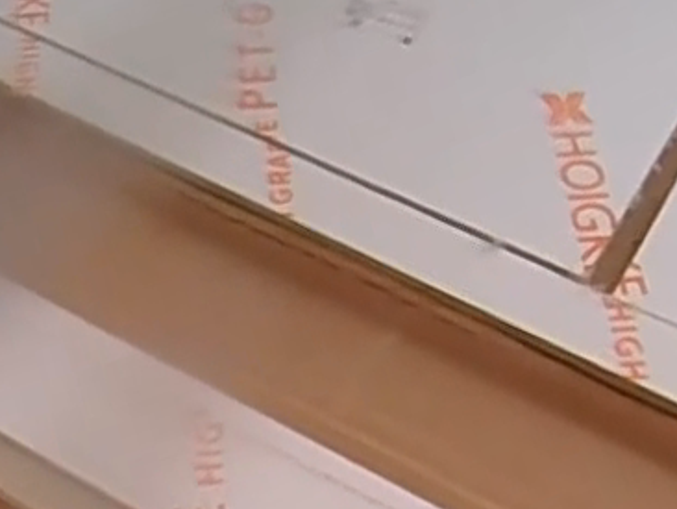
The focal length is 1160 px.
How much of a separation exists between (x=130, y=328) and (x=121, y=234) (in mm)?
61

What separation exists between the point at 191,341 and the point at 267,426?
94 mm

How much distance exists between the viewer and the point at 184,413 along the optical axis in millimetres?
554

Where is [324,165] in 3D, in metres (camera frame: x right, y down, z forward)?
(-0.008, -0.052, 0.674)

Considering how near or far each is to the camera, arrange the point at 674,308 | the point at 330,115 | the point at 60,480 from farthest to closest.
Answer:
1. the point at 330,115
2. the point at 674,308
3. the point at 60,480

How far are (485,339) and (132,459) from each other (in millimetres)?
192

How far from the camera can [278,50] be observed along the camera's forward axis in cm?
72.9

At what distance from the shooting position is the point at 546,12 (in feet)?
2.465

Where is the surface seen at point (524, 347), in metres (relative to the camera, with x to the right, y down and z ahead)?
(0.095, 0.048, 0.600)

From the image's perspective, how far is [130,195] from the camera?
674mm

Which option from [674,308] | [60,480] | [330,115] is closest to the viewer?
[60,480]

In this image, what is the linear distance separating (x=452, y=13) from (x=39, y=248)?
0.991 ft

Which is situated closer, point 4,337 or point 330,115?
point 4,337

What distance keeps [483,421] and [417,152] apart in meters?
0.171

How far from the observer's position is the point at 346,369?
61.3 centimetres

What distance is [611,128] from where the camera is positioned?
688 millimetres

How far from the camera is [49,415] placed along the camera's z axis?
0.558m

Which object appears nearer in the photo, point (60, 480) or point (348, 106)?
point (60, 480)

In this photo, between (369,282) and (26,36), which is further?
(26,36)

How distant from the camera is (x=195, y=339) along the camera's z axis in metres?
0.628

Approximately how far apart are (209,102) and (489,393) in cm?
25.3

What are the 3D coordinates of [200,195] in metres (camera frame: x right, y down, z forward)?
(-0.080, -0.034, 0.669)

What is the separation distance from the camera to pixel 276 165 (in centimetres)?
67.4
